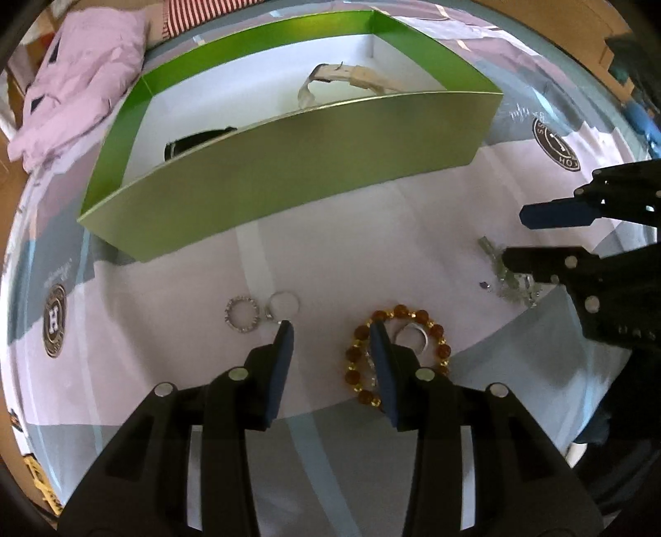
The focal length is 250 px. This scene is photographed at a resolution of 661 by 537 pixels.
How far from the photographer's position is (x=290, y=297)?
0.139 metres

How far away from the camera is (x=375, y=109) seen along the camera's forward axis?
4.05 inches

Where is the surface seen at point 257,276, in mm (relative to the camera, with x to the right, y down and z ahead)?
(-43, 8, 145)

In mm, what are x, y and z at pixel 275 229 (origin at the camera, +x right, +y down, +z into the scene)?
(-34, -21, 155)

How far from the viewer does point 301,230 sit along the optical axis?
153 millimetres

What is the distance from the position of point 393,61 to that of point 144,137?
0.260 metres

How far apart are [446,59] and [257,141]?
0.160m

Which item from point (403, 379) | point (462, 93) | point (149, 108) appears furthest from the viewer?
point (149, 108)

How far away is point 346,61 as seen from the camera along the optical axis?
227 mm

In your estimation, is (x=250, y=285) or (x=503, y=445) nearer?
(x=503, y=445)

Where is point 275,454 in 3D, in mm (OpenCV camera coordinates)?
(-30, 104, 107)

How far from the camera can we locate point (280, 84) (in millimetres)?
216

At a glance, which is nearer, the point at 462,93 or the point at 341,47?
the point at 462,93

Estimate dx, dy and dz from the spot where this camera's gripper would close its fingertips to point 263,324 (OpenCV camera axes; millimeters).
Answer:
(-37, -1, 4)

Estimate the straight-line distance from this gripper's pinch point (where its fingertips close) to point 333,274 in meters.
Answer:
0.031

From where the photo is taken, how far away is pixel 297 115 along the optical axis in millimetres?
95

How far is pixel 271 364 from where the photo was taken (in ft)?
0.275

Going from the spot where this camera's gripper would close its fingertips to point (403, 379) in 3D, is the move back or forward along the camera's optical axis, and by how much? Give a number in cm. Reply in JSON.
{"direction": "back", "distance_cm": 5.4}

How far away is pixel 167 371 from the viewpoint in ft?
0.409

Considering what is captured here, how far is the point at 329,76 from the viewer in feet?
0.434

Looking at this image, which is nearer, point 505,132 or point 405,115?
point 405,115

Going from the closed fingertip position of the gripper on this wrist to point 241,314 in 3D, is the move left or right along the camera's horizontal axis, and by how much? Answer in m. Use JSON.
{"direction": "left", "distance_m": 0.050}

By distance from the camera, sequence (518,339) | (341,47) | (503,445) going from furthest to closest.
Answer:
(341,47), (518,339), (503,445)

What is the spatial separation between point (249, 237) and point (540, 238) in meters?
0.209

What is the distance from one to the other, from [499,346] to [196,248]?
0.660ft

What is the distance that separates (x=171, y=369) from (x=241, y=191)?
117 mm

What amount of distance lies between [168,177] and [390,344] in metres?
0.125
